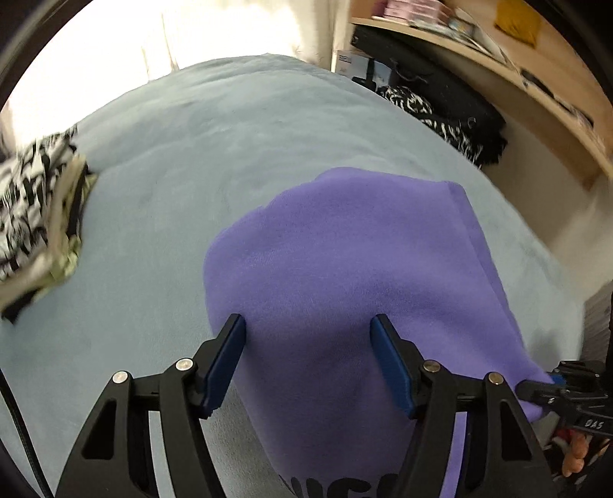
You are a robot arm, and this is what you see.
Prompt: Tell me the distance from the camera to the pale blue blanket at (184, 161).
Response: 321 millimeters from the camera.

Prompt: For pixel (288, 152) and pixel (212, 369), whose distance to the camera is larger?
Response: Pixel (288, 152), by depth.

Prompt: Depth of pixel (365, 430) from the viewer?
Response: Roughly 92 millimeters from the viewpoint.

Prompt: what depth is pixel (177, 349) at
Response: Pixel (177, 349) sits about 172 millimeters away.

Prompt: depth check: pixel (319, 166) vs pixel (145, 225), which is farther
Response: The more distant is pixel (319, 166).

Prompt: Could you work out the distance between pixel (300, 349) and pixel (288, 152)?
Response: Best guess: 311 millimeters.

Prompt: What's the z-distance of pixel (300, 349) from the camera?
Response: 110 millimeters or so.

